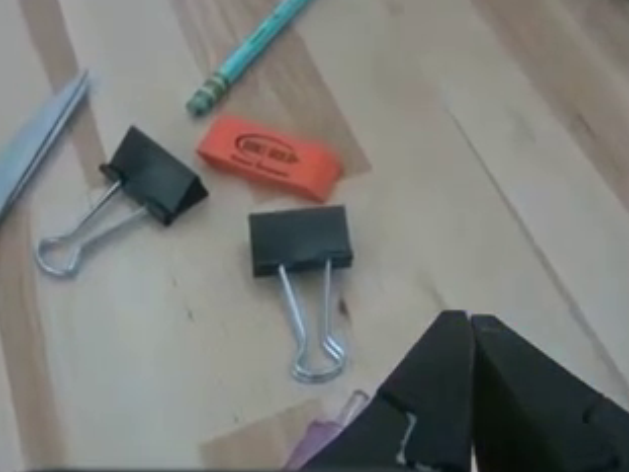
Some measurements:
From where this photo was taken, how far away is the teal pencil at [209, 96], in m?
The teal pencil at [209, 96] sits about 0.254 m away.
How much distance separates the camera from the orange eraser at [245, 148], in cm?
Its depth is about 24.1 cm.
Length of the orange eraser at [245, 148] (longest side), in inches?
My estimate is 2.0 in.
